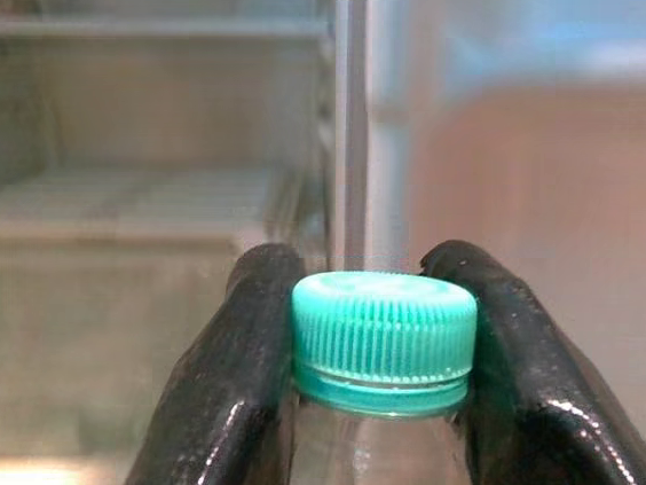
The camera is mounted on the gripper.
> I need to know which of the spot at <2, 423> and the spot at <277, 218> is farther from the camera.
the spot at <2, 423>
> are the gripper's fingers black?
yes, they're black
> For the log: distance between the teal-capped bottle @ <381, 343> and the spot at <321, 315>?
approx. 10 mm
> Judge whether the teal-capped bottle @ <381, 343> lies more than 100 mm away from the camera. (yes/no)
no
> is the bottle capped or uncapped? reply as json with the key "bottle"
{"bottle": "capped"}
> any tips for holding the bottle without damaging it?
grip it firmly but don't crush it
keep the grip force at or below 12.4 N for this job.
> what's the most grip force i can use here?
you can use up to 12.4 N of grip force.
